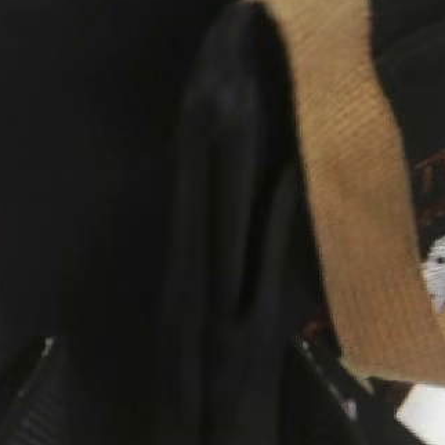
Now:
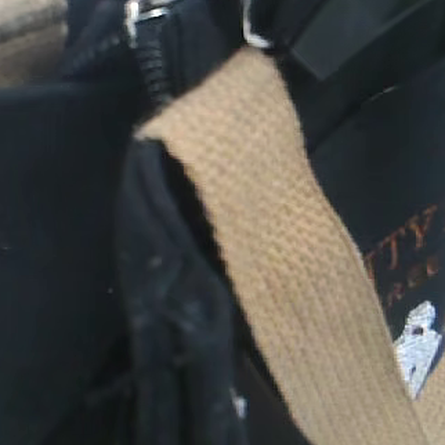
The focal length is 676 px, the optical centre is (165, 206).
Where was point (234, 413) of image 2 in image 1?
on the gripper
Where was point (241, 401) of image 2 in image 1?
on the gripper
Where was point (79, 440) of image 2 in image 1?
on the gripper
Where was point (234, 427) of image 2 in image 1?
on the gripper
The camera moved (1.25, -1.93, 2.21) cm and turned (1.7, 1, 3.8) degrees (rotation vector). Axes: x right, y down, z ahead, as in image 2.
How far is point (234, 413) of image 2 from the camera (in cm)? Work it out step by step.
In image 1: it moves with the camera, so can't triangulate
Depth by eye ~ 8.9 cm
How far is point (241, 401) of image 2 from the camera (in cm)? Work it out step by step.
In image 1: it moves with the camera, so can't triangulate
Depth by eye ~ 9.1 cm
